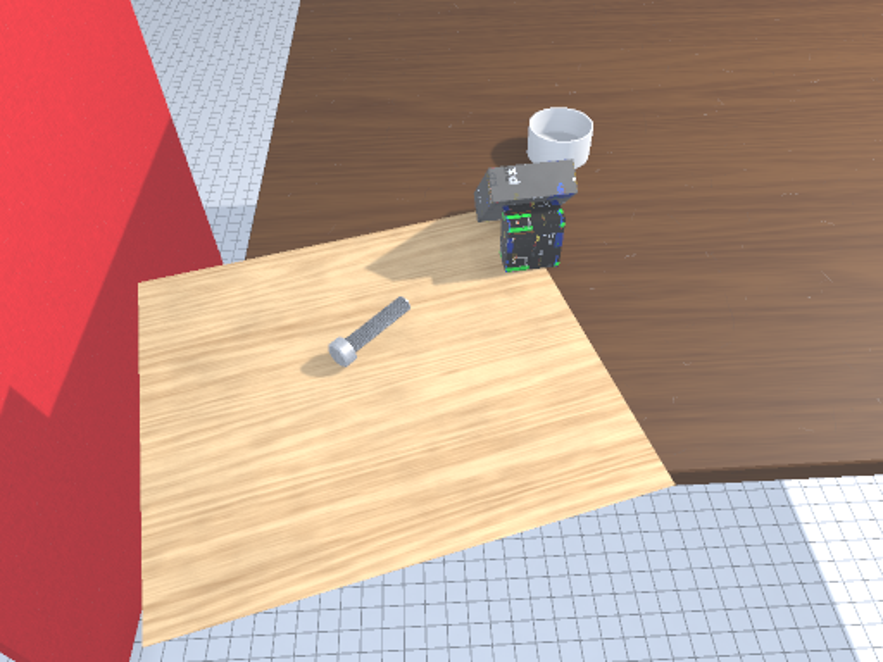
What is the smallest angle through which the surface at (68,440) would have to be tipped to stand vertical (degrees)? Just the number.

0

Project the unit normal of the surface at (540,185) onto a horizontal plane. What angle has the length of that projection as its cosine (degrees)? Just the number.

49

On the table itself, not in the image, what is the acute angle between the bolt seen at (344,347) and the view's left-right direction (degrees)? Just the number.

48

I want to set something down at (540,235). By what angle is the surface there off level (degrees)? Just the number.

90

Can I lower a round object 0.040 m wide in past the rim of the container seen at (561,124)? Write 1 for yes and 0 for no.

1

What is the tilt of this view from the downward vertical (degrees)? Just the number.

42

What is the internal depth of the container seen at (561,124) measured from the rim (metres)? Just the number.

0.038

